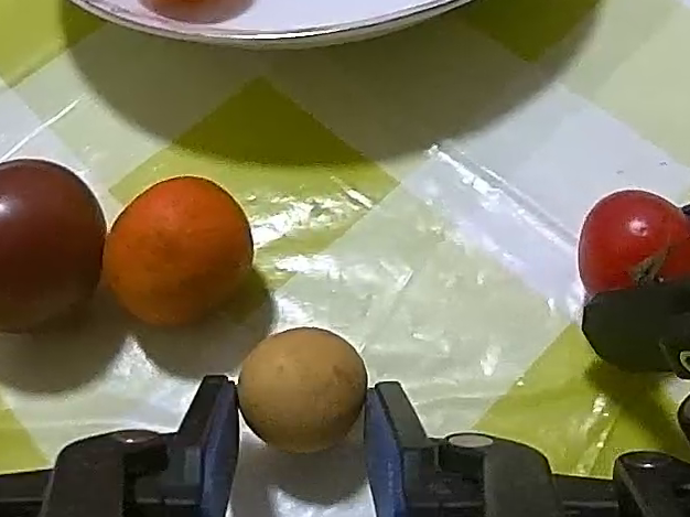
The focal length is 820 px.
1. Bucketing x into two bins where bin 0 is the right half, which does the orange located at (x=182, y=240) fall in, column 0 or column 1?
column 1
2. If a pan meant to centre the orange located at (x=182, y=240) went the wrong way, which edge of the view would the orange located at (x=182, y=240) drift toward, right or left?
left
